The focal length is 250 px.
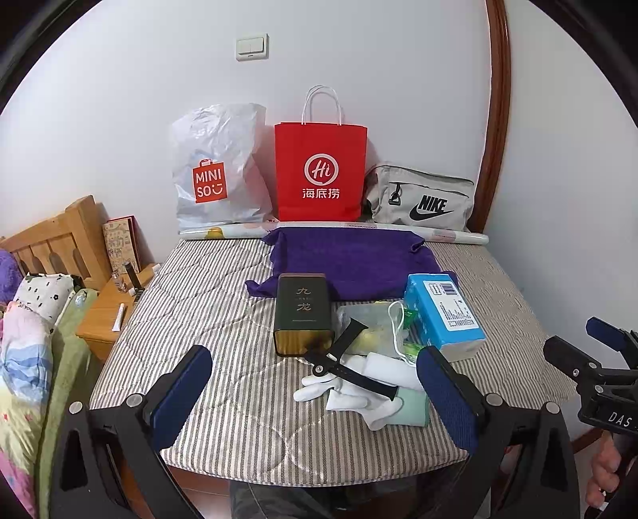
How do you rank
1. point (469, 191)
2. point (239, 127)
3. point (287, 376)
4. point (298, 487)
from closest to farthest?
point (298, 487), point (287, 376), point (239, 127), point (469, 191)

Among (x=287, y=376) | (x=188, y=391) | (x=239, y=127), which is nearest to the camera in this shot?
(x=188, y=391)

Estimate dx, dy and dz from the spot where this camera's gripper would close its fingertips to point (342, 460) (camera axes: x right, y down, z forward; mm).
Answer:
(32, 178, 96)

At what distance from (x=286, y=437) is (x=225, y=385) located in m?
0.111

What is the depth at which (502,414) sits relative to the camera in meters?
0.054

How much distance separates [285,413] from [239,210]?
1.550 ft

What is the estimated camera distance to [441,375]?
84mm

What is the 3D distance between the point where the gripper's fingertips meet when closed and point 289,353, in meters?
0.221

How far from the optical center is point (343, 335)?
1.077 feet

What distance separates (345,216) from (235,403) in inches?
21.16

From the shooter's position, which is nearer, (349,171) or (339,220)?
(349,171)

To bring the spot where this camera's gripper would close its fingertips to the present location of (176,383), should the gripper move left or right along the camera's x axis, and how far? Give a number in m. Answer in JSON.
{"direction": "left", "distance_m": 0.052}

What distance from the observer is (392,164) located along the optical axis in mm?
596

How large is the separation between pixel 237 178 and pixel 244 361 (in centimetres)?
40.5

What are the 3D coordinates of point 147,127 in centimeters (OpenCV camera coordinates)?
(-52.6, -47.0, 52.3)

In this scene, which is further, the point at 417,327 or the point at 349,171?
the point at 349,171

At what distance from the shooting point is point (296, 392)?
0.289 metres

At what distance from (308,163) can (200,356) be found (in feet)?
1.855

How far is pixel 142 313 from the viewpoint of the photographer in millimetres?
385

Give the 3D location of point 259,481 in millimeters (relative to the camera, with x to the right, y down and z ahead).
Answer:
(-64, 235, 204)

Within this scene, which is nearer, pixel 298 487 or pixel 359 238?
pixel 298 487

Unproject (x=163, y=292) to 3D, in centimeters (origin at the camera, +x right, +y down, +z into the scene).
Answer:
(-31.1, 3.1, 43.4)

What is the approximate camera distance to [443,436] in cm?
24.1

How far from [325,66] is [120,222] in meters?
0.850

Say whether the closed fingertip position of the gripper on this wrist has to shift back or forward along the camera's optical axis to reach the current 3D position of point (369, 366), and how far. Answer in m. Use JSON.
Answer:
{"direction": "forward", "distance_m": 0.140}

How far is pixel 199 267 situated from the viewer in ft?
1.661

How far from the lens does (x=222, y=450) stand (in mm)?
226
